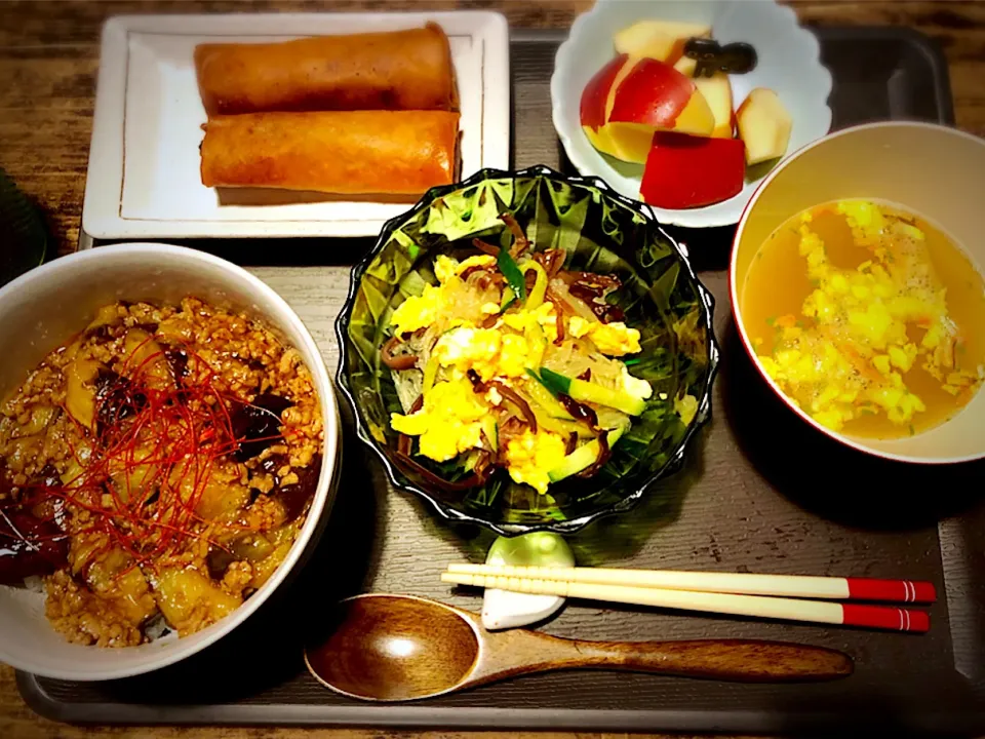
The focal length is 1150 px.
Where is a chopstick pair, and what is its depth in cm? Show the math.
Position in the image: (716, 592)
Edge pixels: (441, 576), (930, 600)
Apparent span = √((930 - 441)² + (600 - 576)²) = 490 px
Physical span ≈ 19.7 cm
Distance from the camera = focal length · physical span / apparent span = 1150 · 19.7 / 490 = 46.2 cm
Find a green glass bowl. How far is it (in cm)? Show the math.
Position in the image: (588, 249)
Edge pixels: (369, 253), (708, 416)
Apparent span = √((708 - 369)² + (416 - 253)²) = 376 px
Physical span ≈ 14.6 cm
Distance from the camera = focal length · physical span / apparent span = 1150 · 14.6 / 376 = 44.7 cm
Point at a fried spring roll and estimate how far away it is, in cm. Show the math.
Position in the image: (328, 73)
Edge pixels: (199, 79), (451, 69)
Apparent span = √((451 - 199)² + (79 - 69)²) = 252 px
Physical span ≈ 11.6 cm
Distance from the camera = focal length · physical span / apparent span = 1150 · 11.6 / 252 = 52.9 cm
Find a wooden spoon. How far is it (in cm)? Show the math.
Position in the image: (481, 656)
Edge pixels: (309, 648), (851, 664)
Apparent span = √((851 - 309)² + (664 - 648)²) = 542 px
Physical span ≈ 21.8 cm
Distance from the camera = focal length · physical span / apparent span = 1150 · 21.8 / 542 = 46.3 cm
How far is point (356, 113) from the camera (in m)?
0.528
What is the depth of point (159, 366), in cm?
43.8
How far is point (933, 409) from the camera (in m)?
0.465
